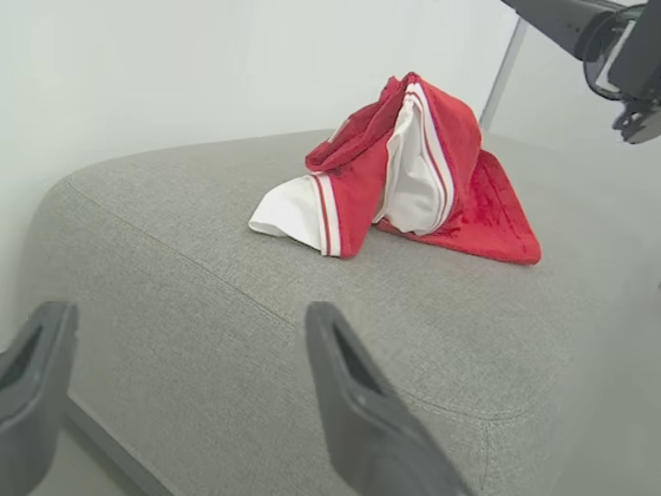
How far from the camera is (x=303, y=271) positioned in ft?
1.569

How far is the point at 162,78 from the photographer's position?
710 millimetres

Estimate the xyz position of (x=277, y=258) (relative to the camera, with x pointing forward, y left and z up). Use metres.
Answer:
(0.485, 0.044, -0.008)

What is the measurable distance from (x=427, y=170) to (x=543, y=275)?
0.171m

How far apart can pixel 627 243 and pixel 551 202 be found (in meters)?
0.100

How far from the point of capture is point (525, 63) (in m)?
1.617

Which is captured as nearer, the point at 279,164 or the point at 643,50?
the point at 643,50

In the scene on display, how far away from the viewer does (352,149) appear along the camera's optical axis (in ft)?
1.747

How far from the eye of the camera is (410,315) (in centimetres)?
45.9

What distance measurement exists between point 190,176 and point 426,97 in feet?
0.769

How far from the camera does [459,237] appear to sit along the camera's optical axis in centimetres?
58.2

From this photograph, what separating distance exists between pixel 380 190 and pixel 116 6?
359 mm

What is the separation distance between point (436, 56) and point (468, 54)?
0.188 metres

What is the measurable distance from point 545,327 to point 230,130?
535mm

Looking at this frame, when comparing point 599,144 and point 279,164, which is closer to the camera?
point 279,164

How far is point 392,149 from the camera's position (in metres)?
0.504

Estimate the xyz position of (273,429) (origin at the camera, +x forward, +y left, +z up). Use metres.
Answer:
(0.423, 0.041, -0.136)

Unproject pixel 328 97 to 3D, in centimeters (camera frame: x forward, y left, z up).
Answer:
(106.5, 0.8, 26.6)

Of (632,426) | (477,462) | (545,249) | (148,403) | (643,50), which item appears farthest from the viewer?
(632,426)

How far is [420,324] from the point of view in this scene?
45.6 cm

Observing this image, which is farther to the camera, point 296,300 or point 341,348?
point 296,300

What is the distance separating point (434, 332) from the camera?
0.451 meters

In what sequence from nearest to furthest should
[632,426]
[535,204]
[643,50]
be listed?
[643,50], [535,204], [632,426]
